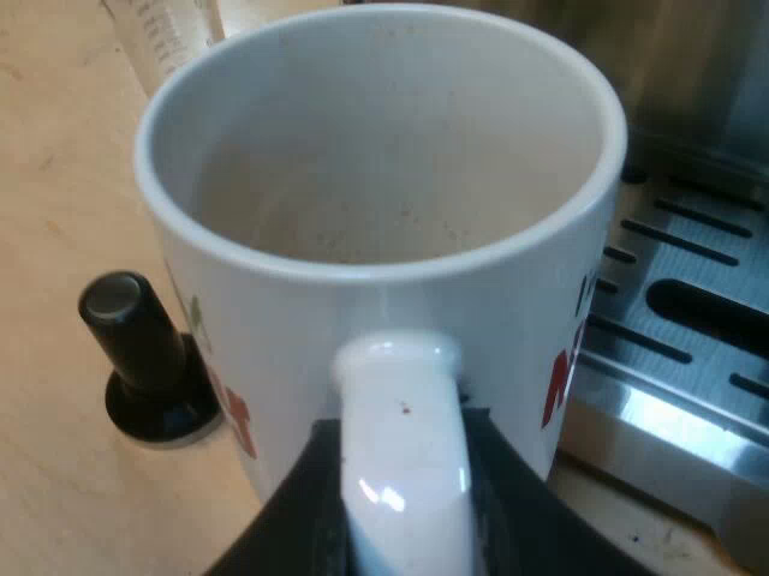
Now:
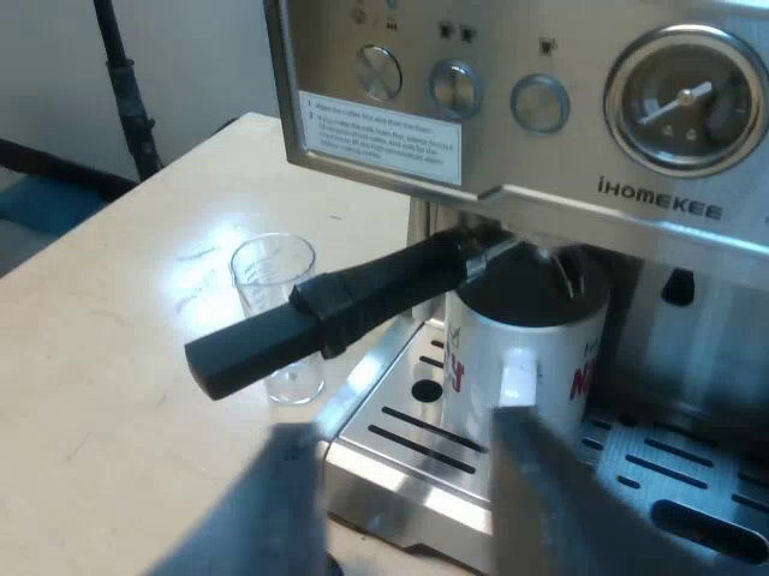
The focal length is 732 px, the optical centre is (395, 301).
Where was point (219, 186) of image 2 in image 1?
out of view
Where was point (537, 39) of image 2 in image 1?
out of view
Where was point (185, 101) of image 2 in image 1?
out of view
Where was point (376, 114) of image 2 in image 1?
out of view
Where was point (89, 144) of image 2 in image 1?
out of view
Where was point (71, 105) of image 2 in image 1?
out of view
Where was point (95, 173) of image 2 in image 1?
out of view
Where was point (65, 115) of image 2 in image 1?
out of view
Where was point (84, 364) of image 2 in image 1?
out of view
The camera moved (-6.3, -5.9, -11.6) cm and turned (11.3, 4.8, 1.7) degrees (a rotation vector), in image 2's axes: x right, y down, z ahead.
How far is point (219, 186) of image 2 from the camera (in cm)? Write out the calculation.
In image 1: out of view, so can't triangulate
Depth ≈ 72.6 cm
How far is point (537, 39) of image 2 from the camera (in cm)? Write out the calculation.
In image 1: out of view, so can't triangulate
Depth ≈ 22.8 cm
